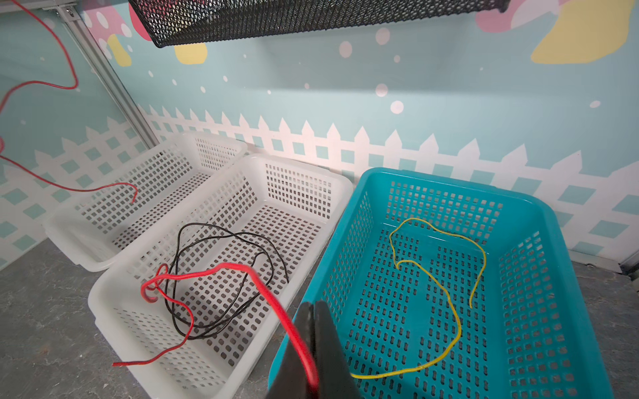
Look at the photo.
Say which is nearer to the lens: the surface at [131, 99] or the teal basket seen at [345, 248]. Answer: The teal basket seen at [345, 248].
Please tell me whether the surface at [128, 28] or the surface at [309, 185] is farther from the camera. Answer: The surface at [128, 28].
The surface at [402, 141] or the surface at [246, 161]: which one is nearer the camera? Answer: The surface at [402, 141].
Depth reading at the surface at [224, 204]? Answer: 18.5 inches.
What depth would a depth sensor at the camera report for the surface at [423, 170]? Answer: 17.1 inches.
